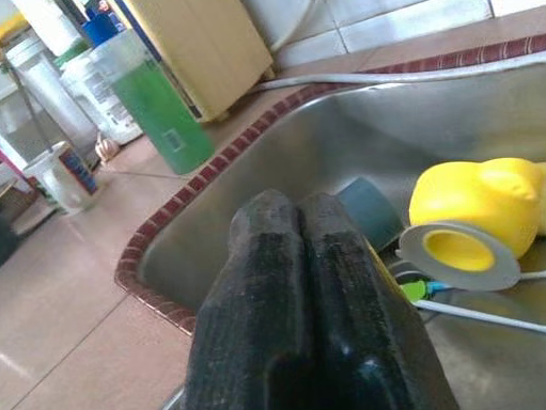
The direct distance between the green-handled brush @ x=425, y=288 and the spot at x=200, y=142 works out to 29.9 centimeters.
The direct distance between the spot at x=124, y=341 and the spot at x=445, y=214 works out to 27.1 centimeters.
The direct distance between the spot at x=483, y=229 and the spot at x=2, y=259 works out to 64.7 centimeters.
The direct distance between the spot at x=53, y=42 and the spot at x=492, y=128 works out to 72.7 centimeters.
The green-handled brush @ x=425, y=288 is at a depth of 41.3 centimeters.
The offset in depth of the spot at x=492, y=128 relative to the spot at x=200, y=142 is -11.4 centimeters.
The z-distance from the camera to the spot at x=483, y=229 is 34.1 centimeters.
